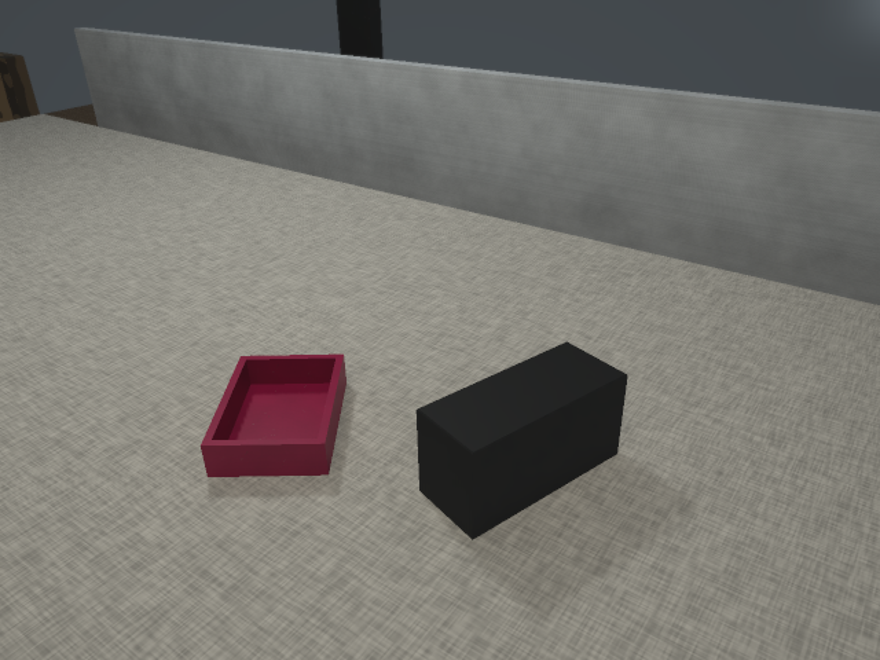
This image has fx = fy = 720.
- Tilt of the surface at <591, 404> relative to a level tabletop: 90 degrees
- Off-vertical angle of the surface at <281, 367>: 0 degrees
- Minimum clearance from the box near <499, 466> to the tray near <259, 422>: 58 mm
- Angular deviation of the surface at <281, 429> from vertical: 90 degrees
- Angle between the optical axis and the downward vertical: 60 degrees
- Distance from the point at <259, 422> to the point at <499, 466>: 183 mm
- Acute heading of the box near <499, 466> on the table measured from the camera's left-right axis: 37 degrees
